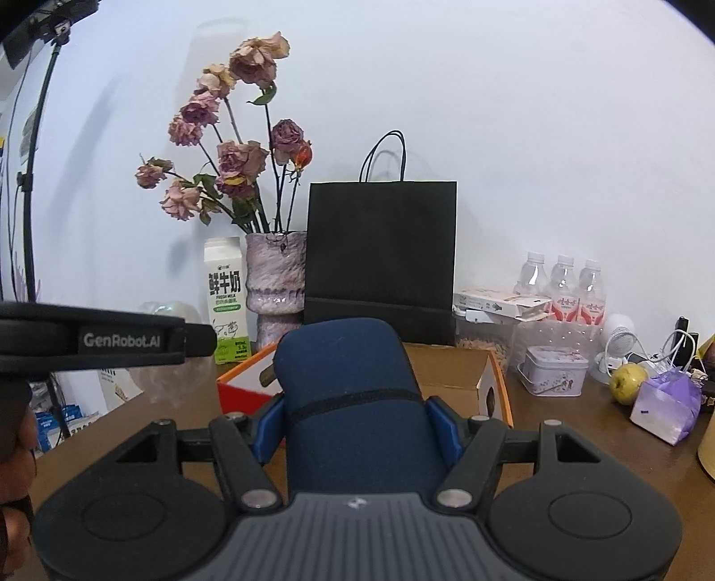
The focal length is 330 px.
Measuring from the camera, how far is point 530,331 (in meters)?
0.54

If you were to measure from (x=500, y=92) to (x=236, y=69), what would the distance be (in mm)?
481

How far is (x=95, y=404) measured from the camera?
1.09 metres

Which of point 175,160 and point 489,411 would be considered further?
point 175,160

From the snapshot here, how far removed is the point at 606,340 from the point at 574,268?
152 mm

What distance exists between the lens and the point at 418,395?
13.4 centimetres

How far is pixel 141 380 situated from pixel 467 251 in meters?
0.57

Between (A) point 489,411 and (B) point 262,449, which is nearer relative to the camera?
(B) point 262,449

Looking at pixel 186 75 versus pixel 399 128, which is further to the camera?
pixel 186 75

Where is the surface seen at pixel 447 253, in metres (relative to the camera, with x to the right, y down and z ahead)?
(0.135, -0.105, 0.484)

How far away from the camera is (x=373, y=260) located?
0.53 metres

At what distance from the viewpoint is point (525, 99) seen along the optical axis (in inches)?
18.78

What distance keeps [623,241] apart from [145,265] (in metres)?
1.19

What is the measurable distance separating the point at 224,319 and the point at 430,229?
1.286ft

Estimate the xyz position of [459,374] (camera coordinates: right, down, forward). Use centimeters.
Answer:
(16.1, 8.3, 50.8)

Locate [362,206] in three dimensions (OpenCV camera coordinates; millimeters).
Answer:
(7, -189, 518)

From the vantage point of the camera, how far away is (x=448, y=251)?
1.584 feet

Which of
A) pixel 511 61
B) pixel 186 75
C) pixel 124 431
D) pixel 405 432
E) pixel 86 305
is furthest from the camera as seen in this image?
pixel 86 305

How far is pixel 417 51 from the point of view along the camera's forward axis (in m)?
0.50

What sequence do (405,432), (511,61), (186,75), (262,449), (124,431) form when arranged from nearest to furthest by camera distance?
(262,449) < (405,432) < (124,431) < (511,61) < (186,75)

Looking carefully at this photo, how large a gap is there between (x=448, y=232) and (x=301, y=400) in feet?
1.37

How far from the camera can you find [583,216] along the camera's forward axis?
507 millimetres

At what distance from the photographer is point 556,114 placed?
0.47m
